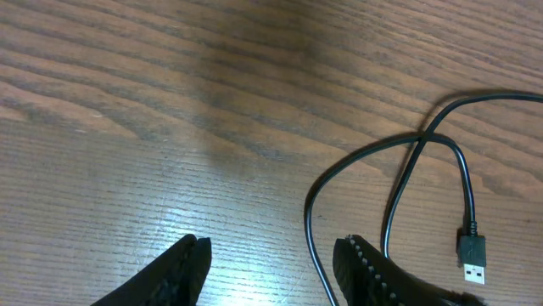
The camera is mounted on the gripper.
Question: which is nearer, the spot at (51,151) or the spot at (243,288)
Answer: the spot at (51,151)

Question: Is the spot at (423,278) nearer the camera than the spot at (267,146) is? Reply YES or NO.
Answer: NO

Question: What's nearer the camera in this picture, the spot at (109,35) or the spot at (423,64)?
Answer: the spot at (109,35)

Question: Can you tell how far the spot at (334,91) is from the camera (meters)?
Answer: 0.178 m

